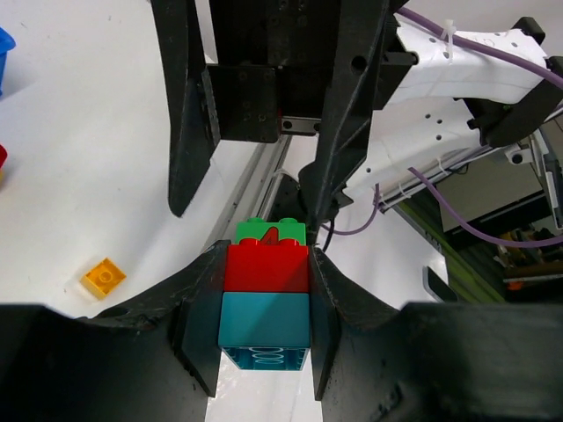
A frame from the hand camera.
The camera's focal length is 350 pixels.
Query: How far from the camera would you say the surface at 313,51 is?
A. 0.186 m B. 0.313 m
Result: A.
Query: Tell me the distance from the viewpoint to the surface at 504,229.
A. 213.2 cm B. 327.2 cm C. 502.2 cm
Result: B.
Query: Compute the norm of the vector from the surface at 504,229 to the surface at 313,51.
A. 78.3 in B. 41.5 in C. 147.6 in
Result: C.
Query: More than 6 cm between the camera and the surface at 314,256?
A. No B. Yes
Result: B.
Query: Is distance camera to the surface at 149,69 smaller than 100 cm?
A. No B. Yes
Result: B.
